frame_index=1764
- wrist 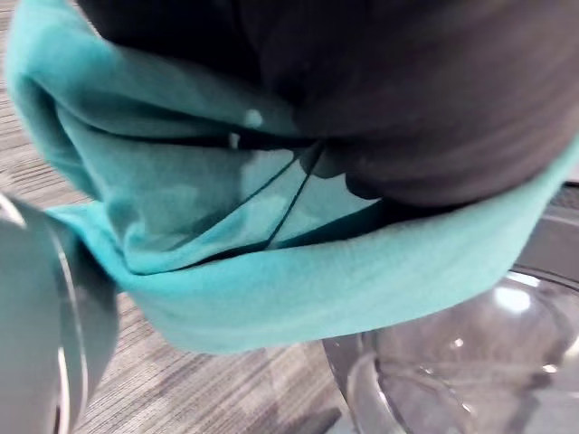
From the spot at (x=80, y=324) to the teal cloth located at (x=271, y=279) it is 5.2 centimeters.
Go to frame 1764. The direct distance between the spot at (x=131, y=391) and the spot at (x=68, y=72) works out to 58.9 centimeters.
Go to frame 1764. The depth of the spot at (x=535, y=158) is 6.5 centimeters.
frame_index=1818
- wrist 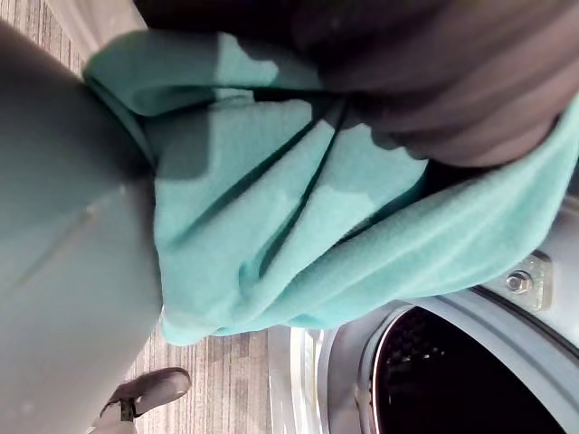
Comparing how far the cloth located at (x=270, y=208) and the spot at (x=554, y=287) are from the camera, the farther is the spot at (x=554, y=287).
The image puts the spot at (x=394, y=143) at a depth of 7.0 centimeters.
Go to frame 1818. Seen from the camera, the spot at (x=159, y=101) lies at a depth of 7.1 centimeters.
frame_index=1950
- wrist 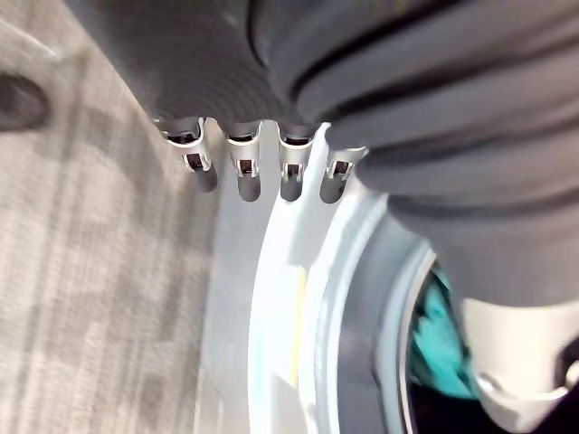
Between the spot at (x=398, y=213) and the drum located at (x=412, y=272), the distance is 7.7 centimeters.
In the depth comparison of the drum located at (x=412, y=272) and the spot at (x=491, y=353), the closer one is the spot at (x=491, y=353).
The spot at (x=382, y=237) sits 15.2 centimeters from the camera.
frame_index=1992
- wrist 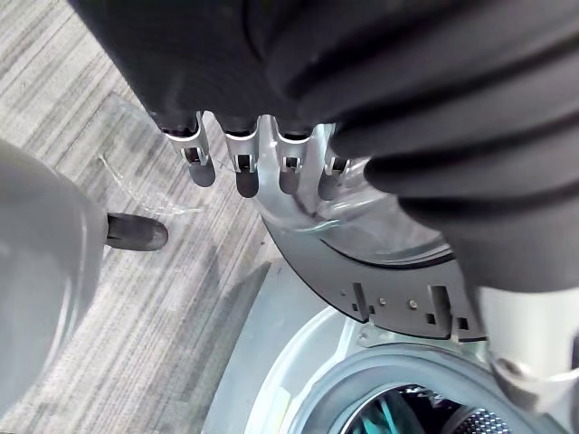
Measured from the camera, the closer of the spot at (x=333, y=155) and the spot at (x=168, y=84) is the spot at (x=168, y=84).
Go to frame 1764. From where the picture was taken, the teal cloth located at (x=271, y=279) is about 7.8 centimeters away.
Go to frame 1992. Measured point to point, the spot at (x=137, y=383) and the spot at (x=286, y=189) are 56.1 centimeters apart.
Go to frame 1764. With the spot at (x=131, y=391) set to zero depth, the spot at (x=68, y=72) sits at -42.4 centimeters.
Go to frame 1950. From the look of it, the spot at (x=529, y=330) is 10.2 centimeters from the camera.
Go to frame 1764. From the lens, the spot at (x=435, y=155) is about 6.3 centimeters away.
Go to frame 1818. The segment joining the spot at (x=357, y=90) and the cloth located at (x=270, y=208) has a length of 3.6 centimeters.
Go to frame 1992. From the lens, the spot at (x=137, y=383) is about 53.0 centimeters away.
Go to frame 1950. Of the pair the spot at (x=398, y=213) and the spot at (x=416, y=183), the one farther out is the spot at (x=398, y=213).
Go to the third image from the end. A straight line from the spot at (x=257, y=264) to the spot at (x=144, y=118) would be 5.2 centimeters long.
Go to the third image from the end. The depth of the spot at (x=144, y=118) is 7.7 centimeters.
